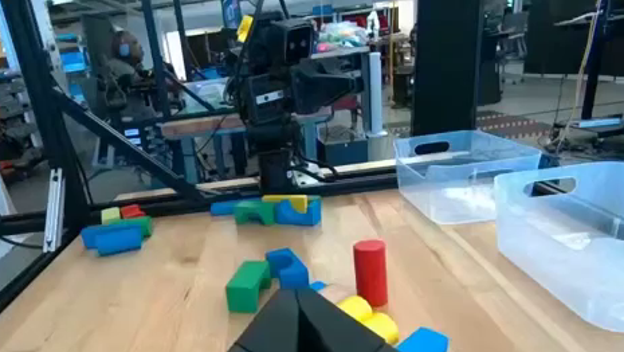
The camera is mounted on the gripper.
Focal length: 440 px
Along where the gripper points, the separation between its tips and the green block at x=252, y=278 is 31 cm.
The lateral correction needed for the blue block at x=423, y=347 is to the right.
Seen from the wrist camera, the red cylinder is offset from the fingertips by 10 cm to the right.
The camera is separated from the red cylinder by 40 cm.
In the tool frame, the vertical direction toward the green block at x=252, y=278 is down.
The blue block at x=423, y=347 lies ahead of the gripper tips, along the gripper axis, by 19 cm.
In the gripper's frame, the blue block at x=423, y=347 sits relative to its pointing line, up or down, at 14 cm down.
